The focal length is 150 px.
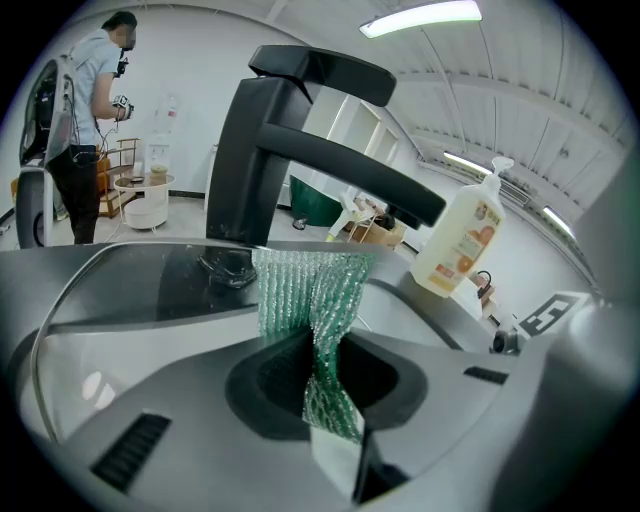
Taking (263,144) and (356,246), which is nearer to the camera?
(263,144)

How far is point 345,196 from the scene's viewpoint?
6.790 feet

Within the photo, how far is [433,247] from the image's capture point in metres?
0.25

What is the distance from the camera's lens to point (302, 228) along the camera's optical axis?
7.275 feet

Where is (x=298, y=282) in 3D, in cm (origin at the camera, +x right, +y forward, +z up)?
(-1.3, 9.0, -1.7)

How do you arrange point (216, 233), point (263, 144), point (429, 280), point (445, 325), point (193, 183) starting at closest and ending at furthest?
point (263, 144)
point (216, 233)
point (445, 325)
point (429, 280)
point (193, 183)

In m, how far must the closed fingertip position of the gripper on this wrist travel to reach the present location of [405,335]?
0.13

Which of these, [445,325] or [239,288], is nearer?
[239,288]

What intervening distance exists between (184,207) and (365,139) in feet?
11.23

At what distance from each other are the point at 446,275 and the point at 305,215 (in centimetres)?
214.0

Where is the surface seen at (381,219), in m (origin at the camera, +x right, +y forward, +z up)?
(1.102, 2.583, 0.625)

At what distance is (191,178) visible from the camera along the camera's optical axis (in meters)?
1.52

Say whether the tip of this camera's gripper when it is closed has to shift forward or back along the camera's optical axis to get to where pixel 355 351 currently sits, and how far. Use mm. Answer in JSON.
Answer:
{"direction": "back", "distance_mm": 36}

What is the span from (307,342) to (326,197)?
7.268ft

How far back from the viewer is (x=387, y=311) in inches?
7.87

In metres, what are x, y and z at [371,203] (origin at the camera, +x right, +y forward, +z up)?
(0.796, 2.228, 0.791)

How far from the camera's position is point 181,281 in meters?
0.09

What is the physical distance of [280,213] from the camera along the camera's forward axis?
7.668ft

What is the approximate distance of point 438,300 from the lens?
0.24 m

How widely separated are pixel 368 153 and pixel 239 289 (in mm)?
3731

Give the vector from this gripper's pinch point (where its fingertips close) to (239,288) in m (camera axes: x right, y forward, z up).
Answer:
(-0.075, 0.005, 0.025)

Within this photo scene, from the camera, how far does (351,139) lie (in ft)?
8.31

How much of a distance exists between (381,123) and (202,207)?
3.70m

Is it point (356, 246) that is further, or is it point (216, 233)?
point (356, 246)

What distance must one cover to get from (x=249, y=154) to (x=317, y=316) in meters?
0.11

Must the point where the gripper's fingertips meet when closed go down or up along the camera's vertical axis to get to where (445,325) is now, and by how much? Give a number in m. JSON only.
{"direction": "down", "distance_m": 0.059}

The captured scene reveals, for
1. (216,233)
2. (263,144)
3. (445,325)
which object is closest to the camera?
(263,144)
